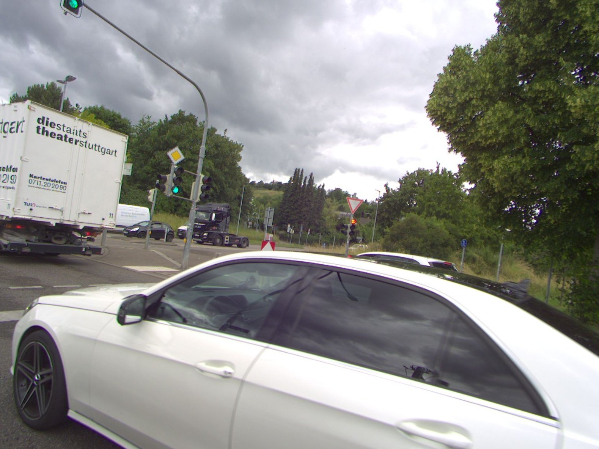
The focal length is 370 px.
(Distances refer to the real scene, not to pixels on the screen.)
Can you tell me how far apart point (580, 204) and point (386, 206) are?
3410 centimetres

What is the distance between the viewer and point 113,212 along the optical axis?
10.0 metres

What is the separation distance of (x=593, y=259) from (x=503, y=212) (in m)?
2.63

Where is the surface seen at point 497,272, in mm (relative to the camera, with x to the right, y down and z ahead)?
(12972, 3018, 24773)

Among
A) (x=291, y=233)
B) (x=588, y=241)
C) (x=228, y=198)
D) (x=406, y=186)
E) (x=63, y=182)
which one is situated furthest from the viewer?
(x=291, y=233)

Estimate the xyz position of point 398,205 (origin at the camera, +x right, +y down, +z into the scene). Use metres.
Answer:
(11.60, -2.12, 44.28)

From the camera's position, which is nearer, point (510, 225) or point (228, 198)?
point (510, 225)

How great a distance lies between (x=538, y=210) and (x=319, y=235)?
221 ft

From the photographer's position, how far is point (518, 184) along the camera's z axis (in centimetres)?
968

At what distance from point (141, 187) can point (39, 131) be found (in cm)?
4986

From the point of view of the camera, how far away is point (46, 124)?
8.41 metres

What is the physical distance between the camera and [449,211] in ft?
110

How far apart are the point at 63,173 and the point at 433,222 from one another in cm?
2506

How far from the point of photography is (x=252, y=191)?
72.8m

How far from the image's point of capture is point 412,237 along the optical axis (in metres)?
26.6

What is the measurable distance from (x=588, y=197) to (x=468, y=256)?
1886cm

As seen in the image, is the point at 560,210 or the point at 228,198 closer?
the point at 560,210

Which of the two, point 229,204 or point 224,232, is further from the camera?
point 229,204

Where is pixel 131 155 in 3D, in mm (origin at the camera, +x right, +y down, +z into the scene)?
(-4676, -1846, 10369)

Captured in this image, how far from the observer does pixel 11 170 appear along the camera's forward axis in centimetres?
848

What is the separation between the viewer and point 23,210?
8115mm

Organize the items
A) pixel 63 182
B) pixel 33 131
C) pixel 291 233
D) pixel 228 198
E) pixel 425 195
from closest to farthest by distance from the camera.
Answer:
pixel 33 131
pixel 63 182
pixel 425 195
pixel 228 198
pixel 291 233

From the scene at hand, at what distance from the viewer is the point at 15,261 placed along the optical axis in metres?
9.20
